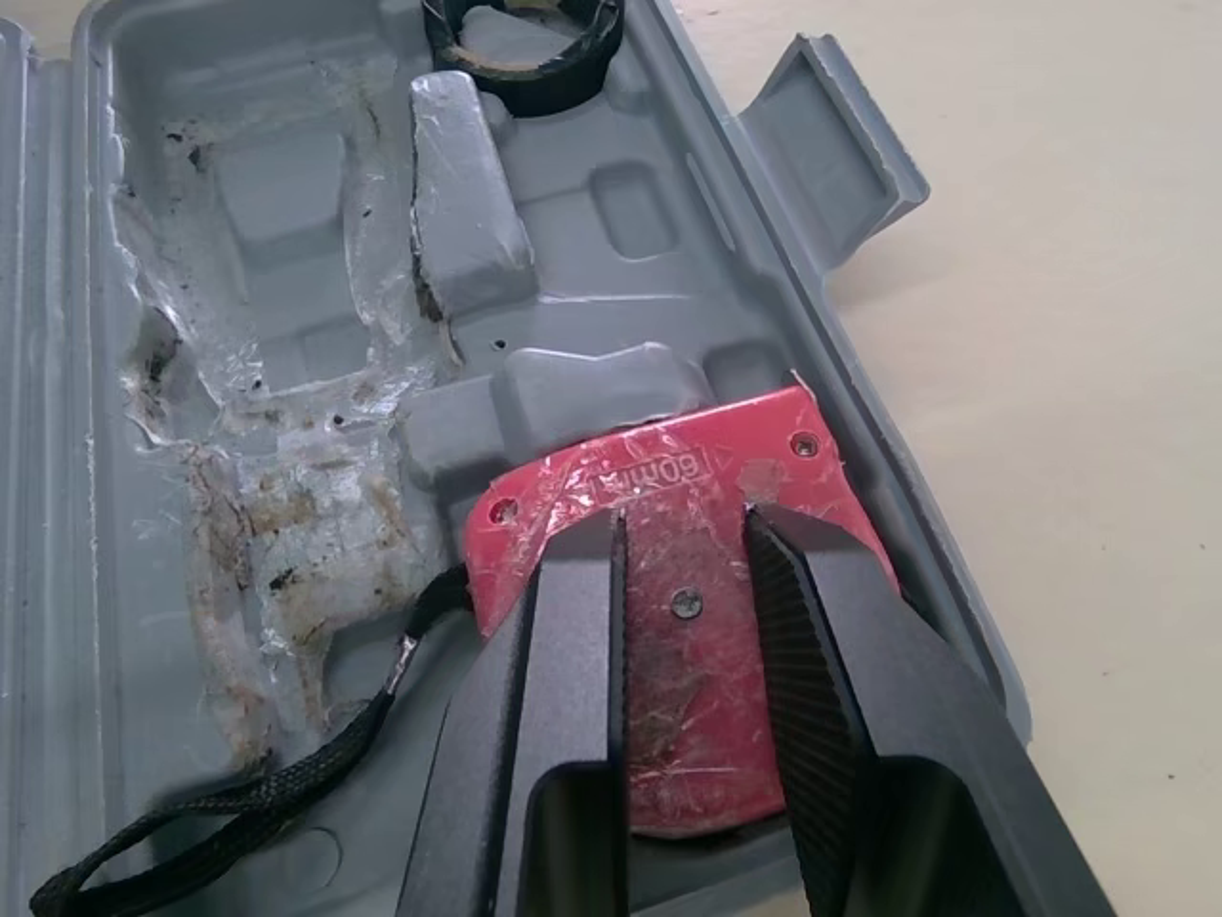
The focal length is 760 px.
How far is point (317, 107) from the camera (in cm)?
17.0
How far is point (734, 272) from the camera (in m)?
0.139
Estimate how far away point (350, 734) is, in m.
0.105
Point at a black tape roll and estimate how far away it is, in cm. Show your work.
Position in the image: (566, 81)
Edge pixels: (434, 58), (611, 58)
Apparent size = 611 - 434 = 177 px
True size ~ 3.8 cm
Depth = focal length * true size / apparent size = 760 * 3.8 / 177 = 16.3 cm
